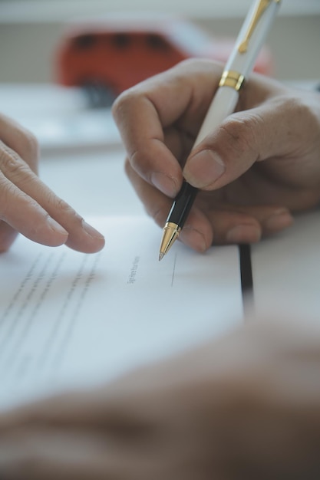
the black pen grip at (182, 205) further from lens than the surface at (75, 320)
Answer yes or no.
yes
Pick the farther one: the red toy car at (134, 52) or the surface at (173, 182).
the red toy car at (134, 52)
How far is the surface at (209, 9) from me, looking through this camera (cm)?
85.7 cm
